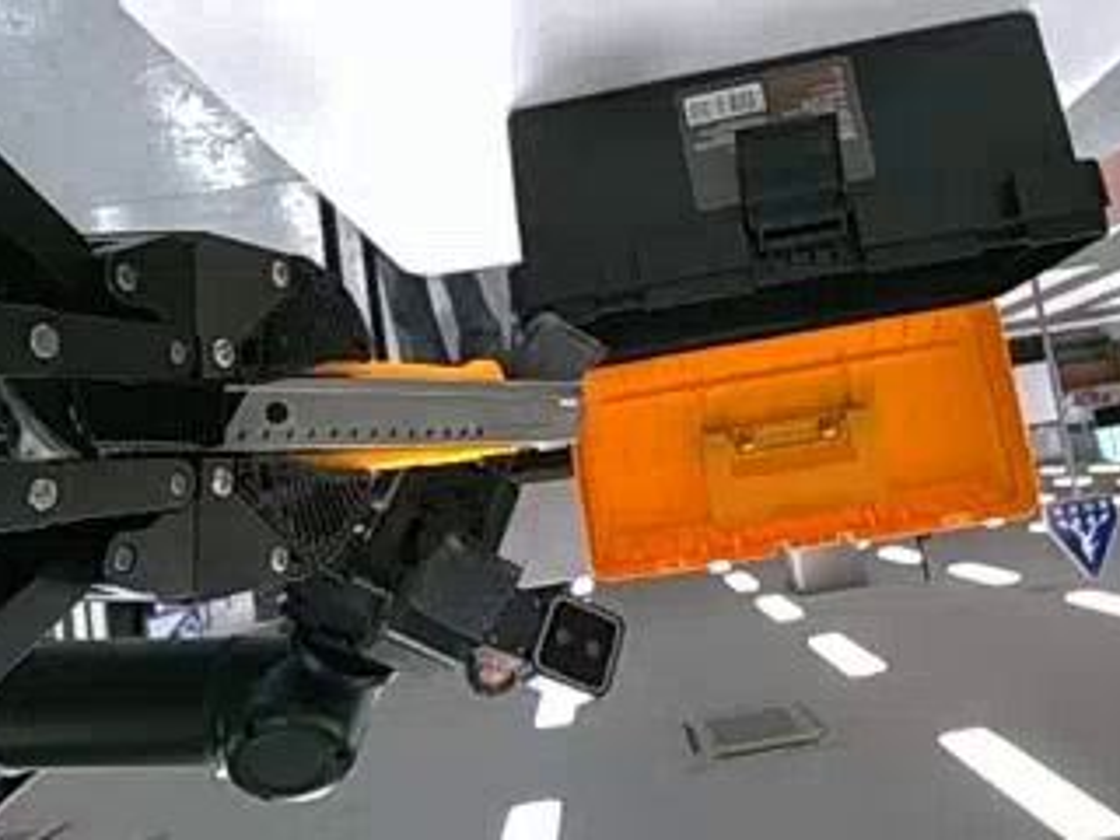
Measured end to end, the toolbox seen at (953, 166) is approximately 32.8cm.
